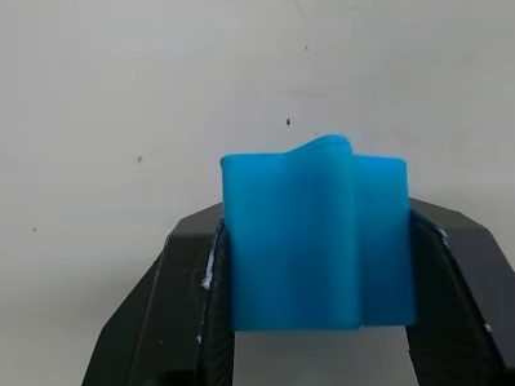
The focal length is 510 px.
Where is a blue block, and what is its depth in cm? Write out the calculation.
Location: (315, 218)
Opposite edges: (312, 142), (324, 327)
Apparent span = √((324 - 312)² + (327 - 142)²) = 185 px
True span ≈ 2.9 cm
Distance = focal length × true span / apparent span = 510 × 2.9 / 185 = 8.0 cm
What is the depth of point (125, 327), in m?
0.065
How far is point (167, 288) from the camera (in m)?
0.068
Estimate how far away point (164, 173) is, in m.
0.110
